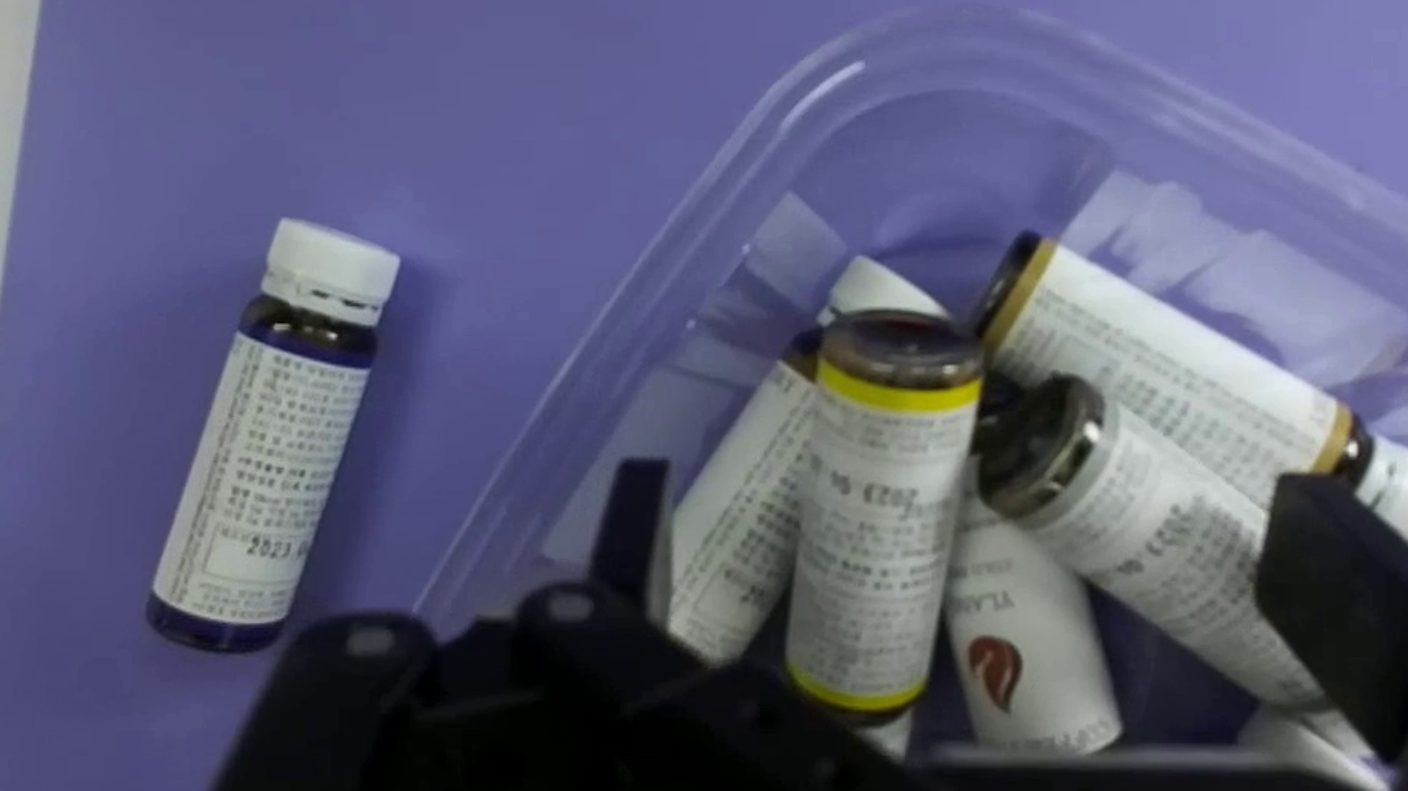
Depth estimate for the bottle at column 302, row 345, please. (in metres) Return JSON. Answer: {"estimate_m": 0.200}
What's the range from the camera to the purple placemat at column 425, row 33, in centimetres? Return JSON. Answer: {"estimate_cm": 22.0}
